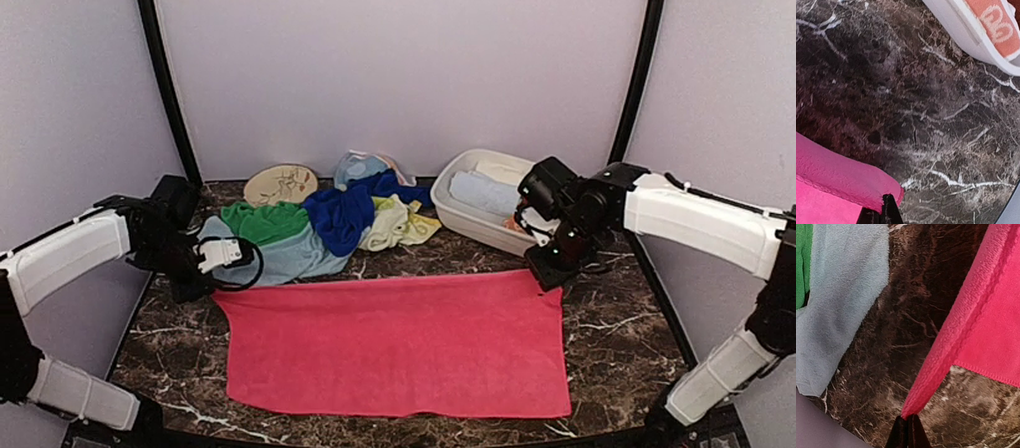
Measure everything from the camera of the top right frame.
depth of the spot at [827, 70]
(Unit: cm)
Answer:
Looks like 19.0 centimetres.
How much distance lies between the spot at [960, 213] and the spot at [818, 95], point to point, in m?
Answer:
~0.278 metres
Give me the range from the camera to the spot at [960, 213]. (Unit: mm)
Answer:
Roughly 279 millimetres from the viewpoint.
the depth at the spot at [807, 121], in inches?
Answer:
Looks like 7.5 inches.
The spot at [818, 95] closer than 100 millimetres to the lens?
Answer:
No
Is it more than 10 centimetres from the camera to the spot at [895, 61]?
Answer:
Yes
